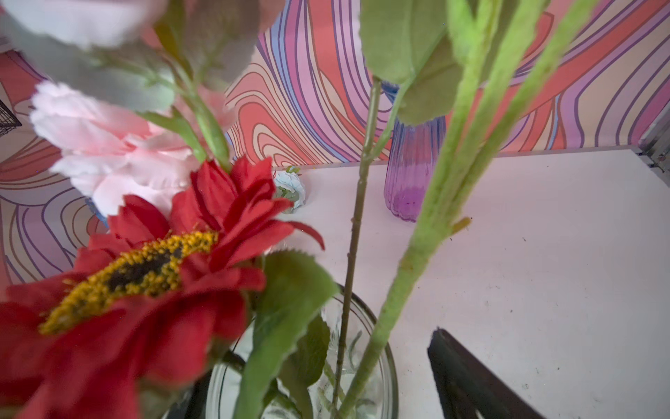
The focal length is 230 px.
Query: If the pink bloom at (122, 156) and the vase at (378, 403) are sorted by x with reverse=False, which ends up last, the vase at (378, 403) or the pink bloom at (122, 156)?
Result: The vase
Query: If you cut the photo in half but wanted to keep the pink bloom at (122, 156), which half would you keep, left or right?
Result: Left
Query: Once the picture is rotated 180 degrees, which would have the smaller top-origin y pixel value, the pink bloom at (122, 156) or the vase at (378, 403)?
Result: The vase
